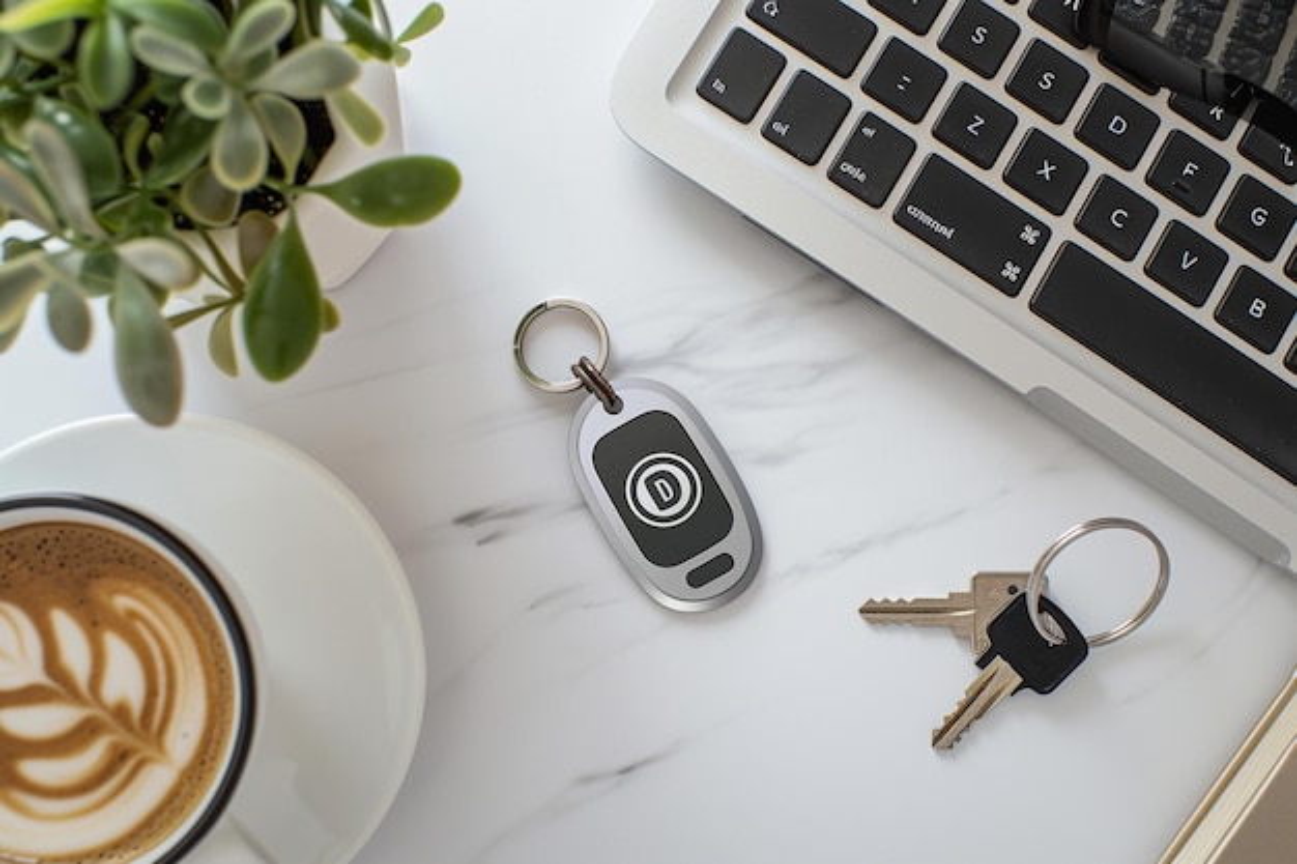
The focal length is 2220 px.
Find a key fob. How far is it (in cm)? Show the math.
Position in the image: (666, 496)
Edge pixels: (593, 396), (728, 599)
Size in pixels = √((728 − 593)² + (599 − 396)²) = 244 px
Real size ≈ 5.8 cm
Distance = focal length × real size ÷ size in pixels = 2220 × 5.8 ÷ 244 = 52.8 cm
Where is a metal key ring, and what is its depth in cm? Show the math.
Position in the image: (1078, 535)
Edge pixels: (1028, 601), (1167, 556)
Size in pixels = √((1167 − 1028)² + (601 − 556)²) = 146 px
Real size ≈ 3.4 cm
Distance = focal length × real size ÷ size in pixels = 2220 × 3.4 ÷ 146 = 51.7 cm
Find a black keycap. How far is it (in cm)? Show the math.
Position in the image: (972, 224)
Edge pixels: (910, 185), (1034, 266)
Size in pixels = √((1034 − 910)² + (266 − 185)²) = 148 px
Real size ≈ 3.4 cm
Distance = focal length × real size ÷ size in pixels = 2220 × 3.4 ÷ 148 = 51.0 cm
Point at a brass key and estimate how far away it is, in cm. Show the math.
Position in the image: (954, 608)
Edge pixels: (867, 620), (1024, 587)
Size in pixels = √((1024 − 867)² + (620 − 587)²) = 160 px
Real size ≈ 3.8 cm
Distance = focal length × real size ÷ size in pixels = 2220 × 3.8 ÷ 160 = 52.7 cm
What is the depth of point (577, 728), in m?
0.527
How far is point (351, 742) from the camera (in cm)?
50.6
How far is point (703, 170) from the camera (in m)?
0.507
